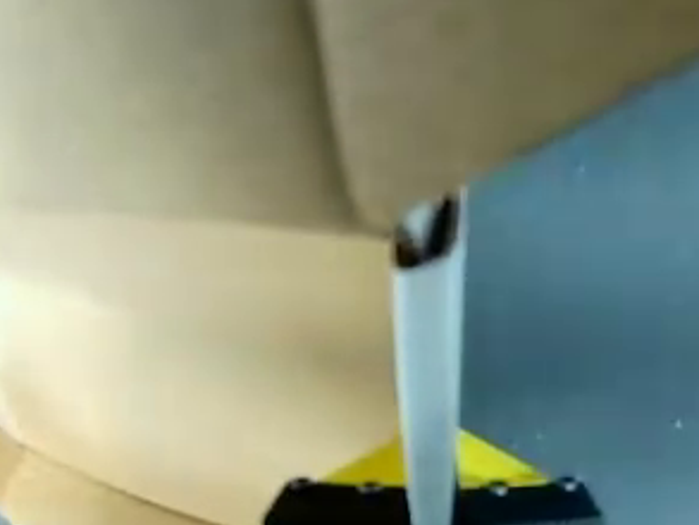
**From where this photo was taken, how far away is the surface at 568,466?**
0.149 metres

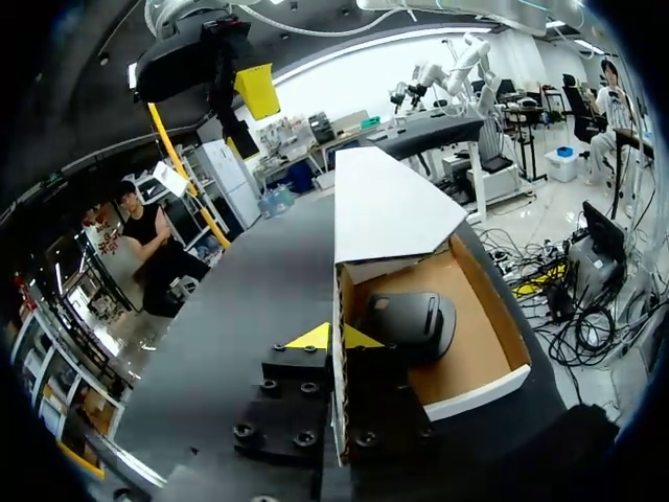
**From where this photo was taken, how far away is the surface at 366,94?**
3.781 metres

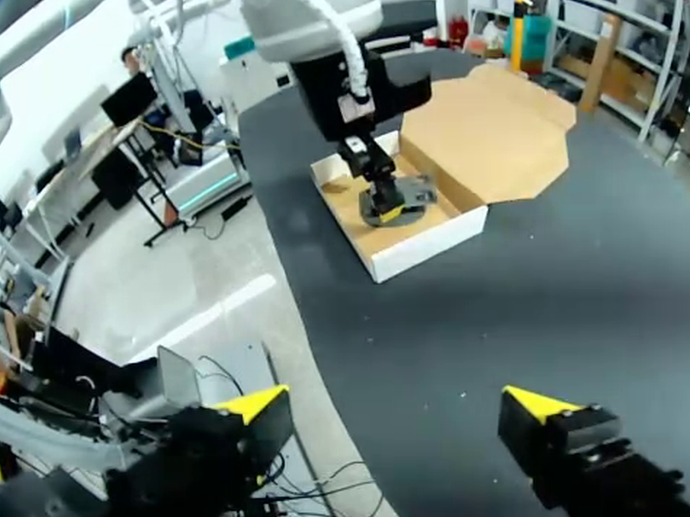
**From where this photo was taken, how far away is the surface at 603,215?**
0.305 metres

